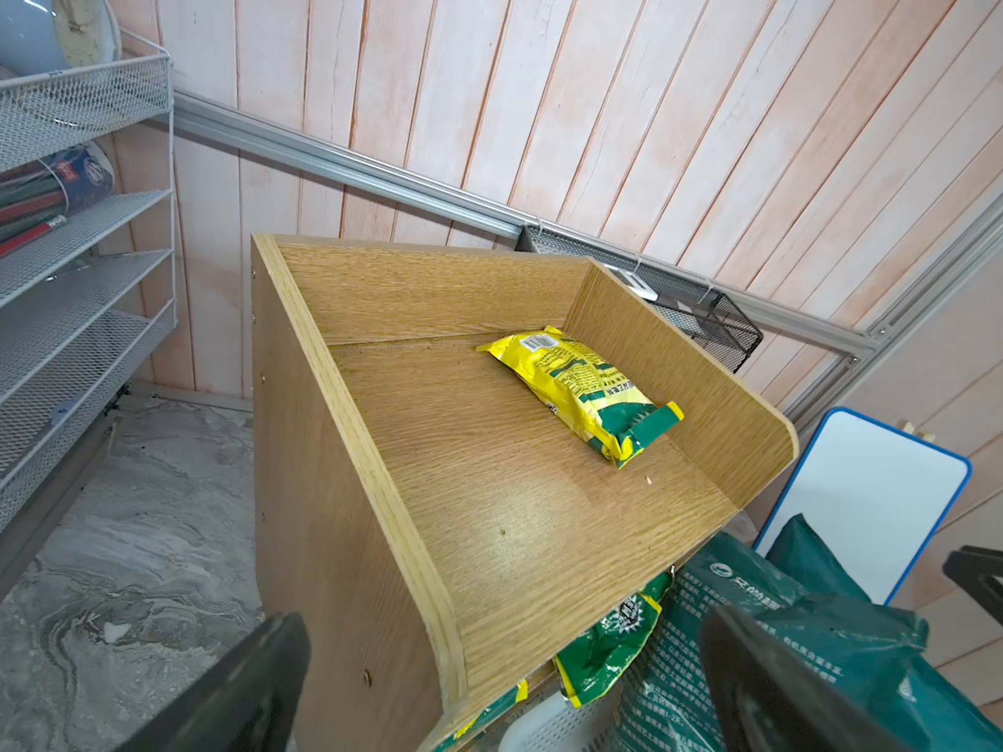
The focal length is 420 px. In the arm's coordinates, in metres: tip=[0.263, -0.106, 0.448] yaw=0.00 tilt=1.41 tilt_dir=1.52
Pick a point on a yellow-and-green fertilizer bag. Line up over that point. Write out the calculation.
Yellow-and-green fertilizer bag: pixel (575, 382)
Going straight down, the gripper lands at: (449, 707)
Gap right in the picture ≈ 0.084 m
Gap up in the picture ≈ 0.219 m
Picture right, in the arm's axes = (cos(yaw), sin(yaw)) = (cos(0.00), sin(0.00)) = (1.000, 0.000)
Picture up, in the arm's axes = (-sin(yaw), cos(yaw)) = (0.000, 1.000)
Move = gap right * picture right + gap up * picture up = 0.084 * (1.000, 0.000) + 0.219 * (0.000, 1.000) = (0.084, 0.219) m
Target = tip + move = (0.263, -0.106) + (0.084, 0.219) = (0.347, 0.113) m
Distance to move = sqrt(0.084^2 + 0.219^2) = 0.235 m
Lined up to begin with (within 0.02 m)? 0.235 >= 0.02, so no
